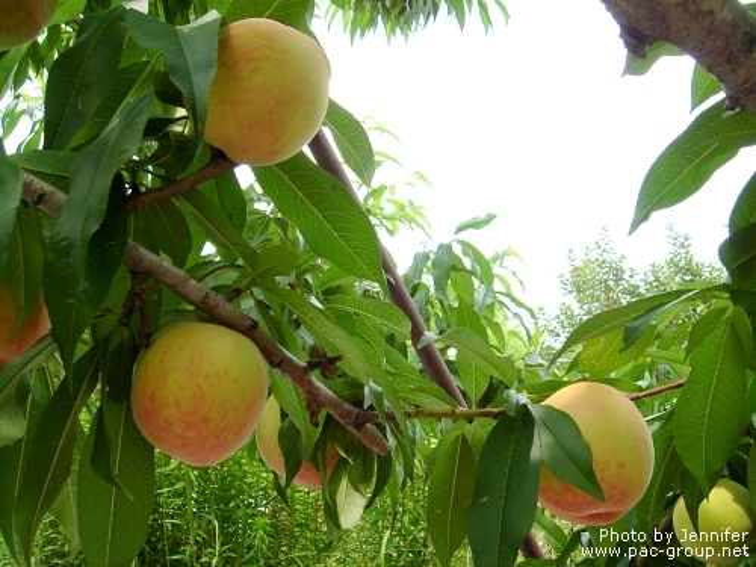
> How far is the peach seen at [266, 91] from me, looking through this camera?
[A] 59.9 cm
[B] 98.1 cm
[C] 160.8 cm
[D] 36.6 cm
A
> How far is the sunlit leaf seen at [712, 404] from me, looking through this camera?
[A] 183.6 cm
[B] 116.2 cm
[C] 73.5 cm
C
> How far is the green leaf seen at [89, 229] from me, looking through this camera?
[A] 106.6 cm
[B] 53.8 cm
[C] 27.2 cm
B
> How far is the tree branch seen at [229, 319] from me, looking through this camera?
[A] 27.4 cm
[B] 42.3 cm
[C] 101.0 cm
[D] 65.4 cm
D
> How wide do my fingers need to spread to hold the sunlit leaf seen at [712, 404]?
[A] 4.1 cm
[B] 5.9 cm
A
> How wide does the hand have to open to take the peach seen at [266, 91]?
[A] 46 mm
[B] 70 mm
B
